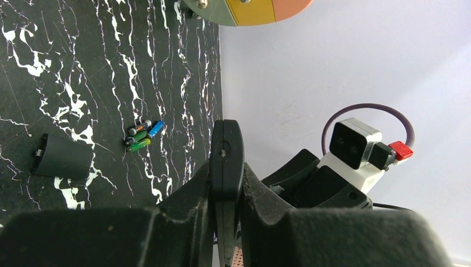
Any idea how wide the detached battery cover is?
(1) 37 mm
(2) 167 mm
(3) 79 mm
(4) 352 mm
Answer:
(1) 37 mm
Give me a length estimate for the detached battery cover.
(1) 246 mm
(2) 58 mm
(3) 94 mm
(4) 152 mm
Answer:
(2) 58 mm
